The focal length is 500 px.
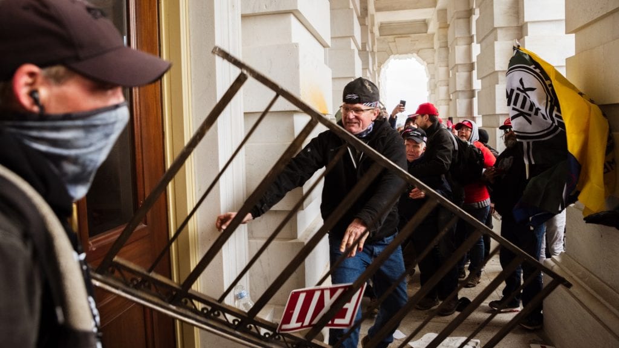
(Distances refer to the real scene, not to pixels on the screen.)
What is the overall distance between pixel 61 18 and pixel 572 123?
2.58 metres

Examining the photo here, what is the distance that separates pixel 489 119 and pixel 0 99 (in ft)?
27.4

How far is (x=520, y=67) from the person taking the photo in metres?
2.93

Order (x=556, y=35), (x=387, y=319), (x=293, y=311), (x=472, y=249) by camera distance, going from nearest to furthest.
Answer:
(x=293, y=311) → (x=387, y=319) → (x=472, y=249) → (x=556, y=35)

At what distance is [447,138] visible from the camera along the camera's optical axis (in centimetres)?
447

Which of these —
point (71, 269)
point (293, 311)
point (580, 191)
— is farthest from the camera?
point (580, 191)

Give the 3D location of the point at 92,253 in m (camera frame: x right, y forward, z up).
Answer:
(-0.92, 2.11, -0.34)

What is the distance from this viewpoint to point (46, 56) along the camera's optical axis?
2.82 ft

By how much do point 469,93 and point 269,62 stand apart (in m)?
10.7

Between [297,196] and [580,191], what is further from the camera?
[297,196]

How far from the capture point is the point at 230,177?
2973mm

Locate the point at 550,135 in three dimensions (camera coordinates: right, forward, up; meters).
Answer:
(1.40, 2.89, 0.23)

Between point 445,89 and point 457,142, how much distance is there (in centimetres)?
1438

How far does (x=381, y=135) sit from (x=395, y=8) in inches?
635

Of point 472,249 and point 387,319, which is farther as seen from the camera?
point 472,249

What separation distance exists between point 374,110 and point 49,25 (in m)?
2.38

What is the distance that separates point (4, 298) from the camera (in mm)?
701

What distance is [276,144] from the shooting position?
342cm

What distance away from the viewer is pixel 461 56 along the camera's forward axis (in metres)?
12.8

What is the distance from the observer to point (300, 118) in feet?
12.0

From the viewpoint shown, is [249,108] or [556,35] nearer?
[249,108]

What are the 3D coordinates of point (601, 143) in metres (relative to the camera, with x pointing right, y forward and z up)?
(1.53, 2.60, 0.16)

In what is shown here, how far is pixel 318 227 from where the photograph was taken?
407cm
